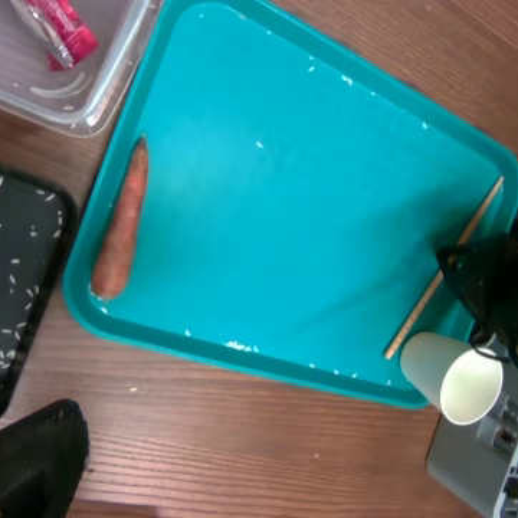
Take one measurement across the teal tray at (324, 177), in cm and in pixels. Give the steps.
Actual span ≈ 30.2 cm
Edges: (240, 370), (357, 57)
Span in the image = √((357 − 240)² + (370 − 57)²) = 334 px
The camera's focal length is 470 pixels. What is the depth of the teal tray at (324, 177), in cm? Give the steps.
Depth = focal length × actual span / span in the image = 470 × 30.2 / 334 = 42.5 cm
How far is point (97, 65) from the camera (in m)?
0.346
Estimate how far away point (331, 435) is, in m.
0.499
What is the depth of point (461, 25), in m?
0.474
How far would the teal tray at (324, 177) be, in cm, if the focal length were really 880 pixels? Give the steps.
Depth = focal length × actual span / span in the image = 880 × 30.2 / 334 = 79.6 cm
